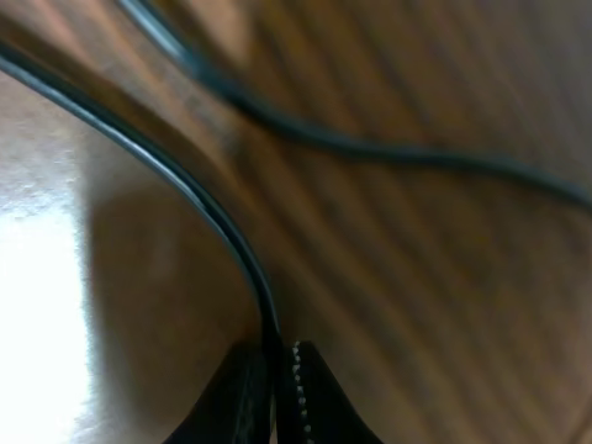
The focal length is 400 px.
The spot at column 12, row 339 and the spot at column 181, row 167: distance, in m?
Just about 0.051 m.

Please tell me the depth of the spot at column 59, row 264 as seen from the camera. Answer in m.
It's about 0.080 m away.

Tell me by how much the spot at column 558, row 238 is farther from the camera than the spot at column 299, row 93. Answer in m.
0.031 m behind.

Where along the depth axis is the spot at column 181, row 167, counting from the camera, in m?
The depth is 0.083 m.

